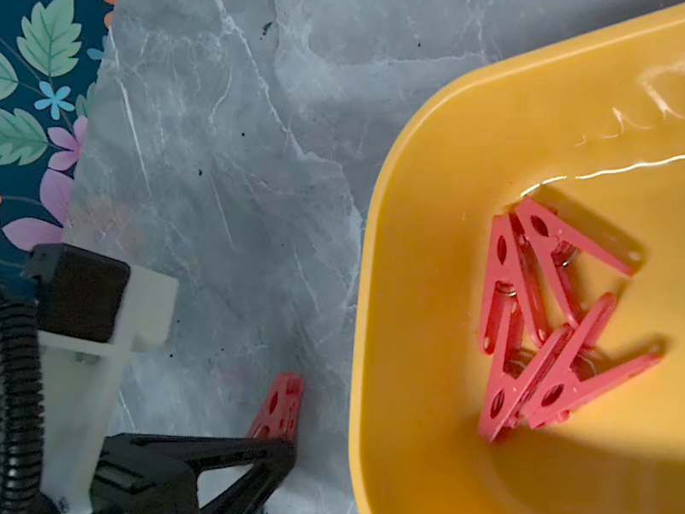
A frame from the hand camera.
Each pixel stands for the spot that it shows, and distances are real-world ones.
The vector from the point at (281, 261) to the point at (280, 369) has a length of 2.3 in.
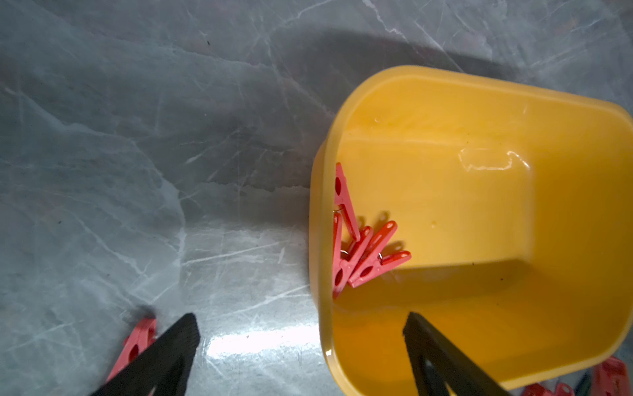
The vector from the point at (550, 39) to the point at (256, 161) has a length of 12.6 in.
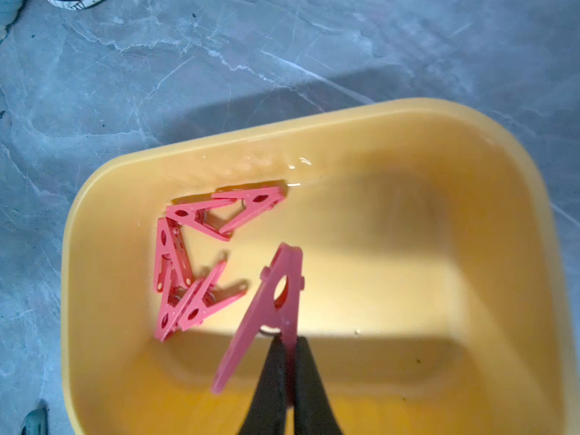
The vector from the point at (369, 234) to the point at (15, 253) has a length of 13.6 in.
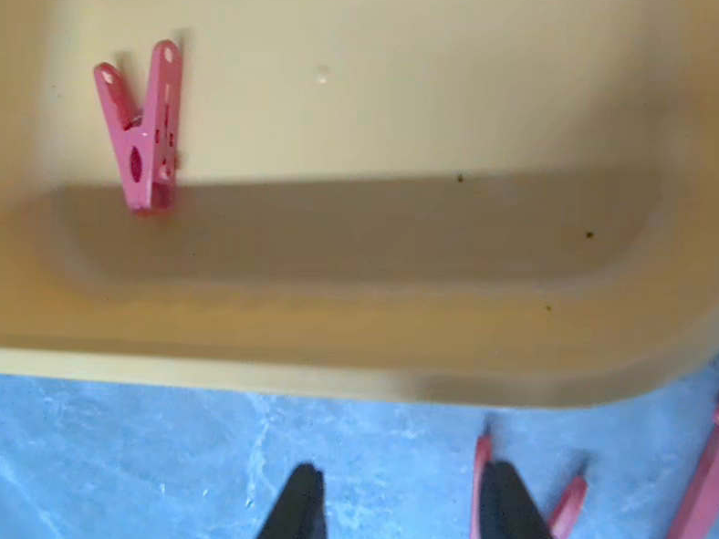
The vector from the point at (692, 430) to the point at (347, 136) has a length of 4.9 in.
